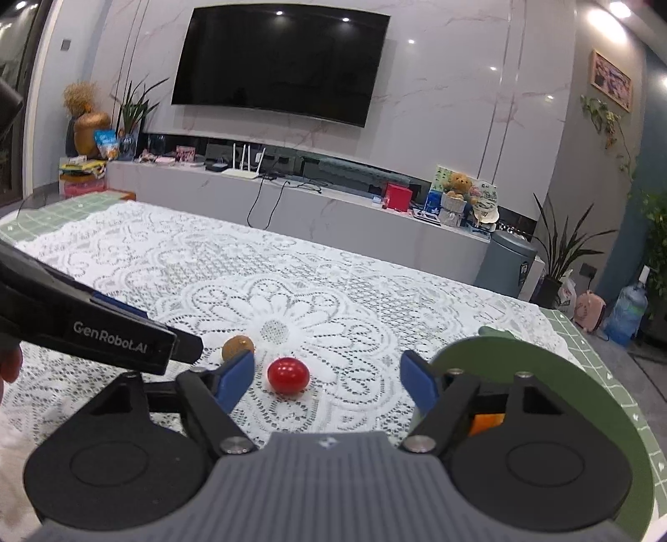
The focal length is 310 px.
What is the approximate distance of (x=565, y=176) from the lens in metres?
1.456

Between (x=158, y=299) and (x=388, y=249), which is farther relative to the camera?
(x=388, y=249)

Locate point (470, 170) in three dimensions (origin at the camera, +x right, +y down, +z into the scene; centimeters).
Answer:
(81.3, -63.4, 158.8)

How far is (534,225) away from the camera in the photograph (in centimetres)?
164.0

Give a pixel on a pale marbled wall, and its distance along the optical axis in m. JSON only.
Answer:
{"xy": [450, 125], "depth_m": 1.499}

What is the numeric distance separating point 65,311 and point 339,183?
1.804 metres

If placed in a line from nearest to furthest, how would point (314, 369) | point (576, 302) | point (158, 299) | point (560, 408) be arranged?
point (560, 408) → point (314, 369) → point (158, 299) → point (576, 302)

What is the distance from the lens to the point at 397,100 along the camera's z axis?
1.484 meters

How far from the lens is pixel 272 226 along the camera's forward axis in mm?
1611

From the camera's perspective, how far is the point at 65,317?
0.073m

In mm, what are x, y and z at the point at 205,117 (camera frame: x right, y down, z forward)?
(-769, -1017, 1649)

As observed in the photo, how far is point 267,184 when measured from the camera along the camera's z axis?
152.9 centimetres

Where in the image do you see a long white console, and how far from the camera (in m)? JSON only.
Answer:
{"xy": [317, 213], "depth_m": 1.555}

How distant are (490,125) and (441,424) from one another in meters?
1.895

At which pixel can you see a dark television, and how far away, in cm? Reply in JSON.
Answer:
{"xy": [280, 63], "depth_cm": 139.7}

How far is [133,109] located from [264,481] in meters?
2.335

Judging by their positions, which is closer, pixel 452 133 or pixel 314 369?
pixel 314 369

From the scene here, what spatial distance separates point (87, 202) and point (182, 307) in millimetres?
494

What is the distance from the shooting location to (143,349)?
4.23 inches

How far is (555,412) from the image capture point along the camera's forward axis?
0.062 metres
